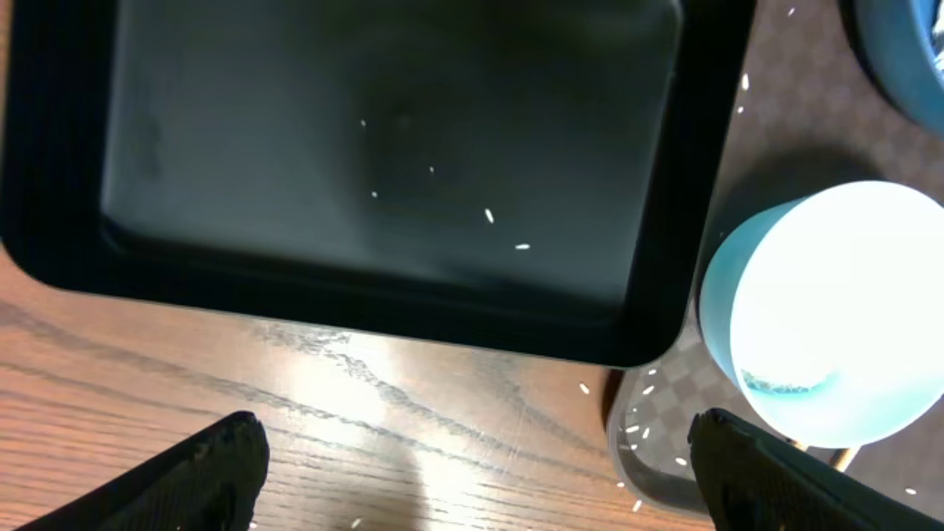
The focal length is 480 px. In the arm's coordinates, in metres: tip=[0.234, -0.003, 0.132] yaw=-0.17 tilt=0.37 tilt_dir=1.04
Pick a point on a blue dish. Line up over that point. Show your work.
Blue dish: at (912, 74)
Spot straight below the gripper: (434, 306)
Error right in the picture ≈ 0.206 m
Error up in the picture ≈ 0.106 m
Picture right, in the arm's axes = (cos(yaw), sin(yaw)) = (cos(-0.17), sin(-0.17)) = (0.986, -0.169)
Picture up, in the arm's axes = (-sin(yaw), cos(yaw)) = (0.169, 0.986)
Move = error right × picture right + error up × picture up = 0.206 × (0.986, -0.169) + 0.106 × (0.169, 0.986) = (0.221, 0.070) m
New position = tip + move = (0.234, -0.003) + (0.221, 0.070) = (0.455, 0.067) m
Distance to move = √(0.221² + 0.070²) = 0.232 m
Already lined up (within 0.02 m)? 0.232 ≥ 0.02, so no
